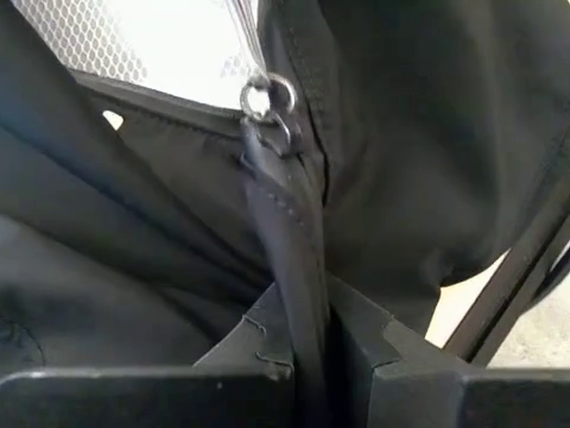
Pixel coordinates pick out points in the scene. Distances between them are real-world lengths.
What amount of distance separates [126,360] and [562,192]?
0.208m

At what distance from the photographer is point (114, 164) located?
0.136 m

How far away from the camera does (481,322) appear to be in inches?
7.14

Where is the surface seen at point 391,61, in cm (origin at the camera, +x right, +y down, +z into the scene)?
(4.4, -6.4, 16.3)

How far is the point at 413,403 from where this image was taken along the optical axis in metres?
0.047

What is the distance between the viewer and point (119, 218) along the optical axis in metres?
0.142

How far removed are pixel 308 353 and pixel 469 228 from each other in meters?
0.129

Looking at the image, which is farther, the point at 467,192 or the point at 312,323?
the point at 467,192

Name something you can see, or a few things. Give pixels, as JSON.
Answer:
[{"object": "zipper ring", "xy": [266, 98]}]

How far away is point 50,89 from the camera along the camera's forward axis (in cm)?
13.3

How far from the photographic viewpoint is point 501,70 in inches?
7.01

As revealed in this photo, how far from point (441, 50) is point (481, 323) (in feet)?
0.405

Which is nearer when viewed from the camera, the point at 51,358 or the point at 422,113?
the point at 51,358

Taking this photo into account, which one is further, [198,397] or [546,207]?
[546,207]

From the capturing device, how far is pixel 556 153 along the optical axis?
0.621ft

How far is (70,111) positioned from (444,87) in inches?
5.84

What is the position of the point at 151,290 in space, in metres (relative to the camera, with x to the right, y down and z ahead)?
(-0.051, 0.029, 0.145)

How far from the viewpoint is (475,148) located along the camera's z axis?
169mm
